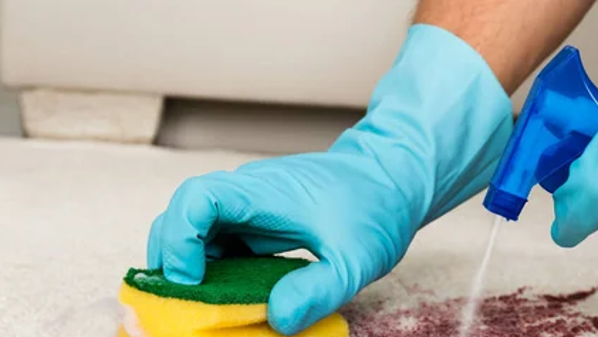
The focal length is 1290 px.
| the blue rubber glove at pixel <350, 184> z distance from camera | 62.6 centimetres |
| range the cleaning sponge at pixel <216, 316> to the green scrub pad at pixel <220, 280> | 2.9 centimetres |
| more remote of the cleaning sponge at pixel <216, 316> and the surface at <405, 110> | The surface at <405, 110> |
| the surface at <283, 324> to the blue rubber glove at pixel <350, 184> straight line | 9.2 centimetres |
| camera range to the green scrub pad at pixel <220, 280> | 57.9 centimetres |
| est. distance the surface at <550, 171> to the surface at <405, 110> | 11.3 centimetres |
